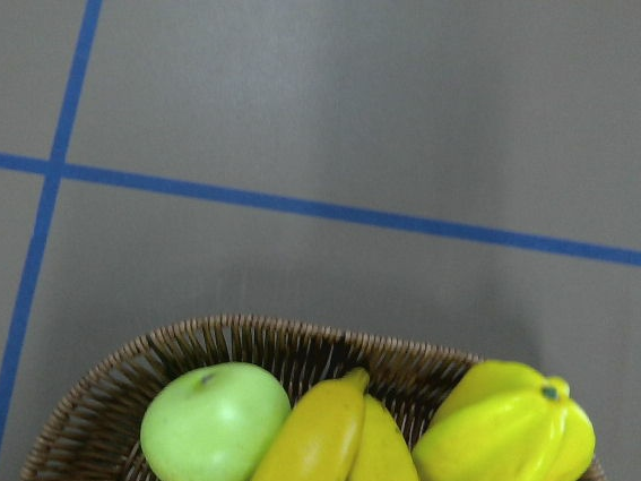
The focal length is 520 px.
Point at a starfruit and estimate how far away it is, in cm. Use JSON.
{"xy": [509, 441], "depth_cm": 22.2}
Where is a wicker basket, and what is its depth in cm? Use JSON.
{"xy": [87, 449], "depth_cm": 28.3}
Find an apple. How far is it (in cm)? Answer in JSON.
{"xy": [213, 423], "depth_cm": 23.9}
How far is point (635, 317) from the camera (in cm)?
32.0
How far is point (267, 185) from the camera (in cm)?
32.6
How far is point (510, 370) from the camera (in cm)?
23.6
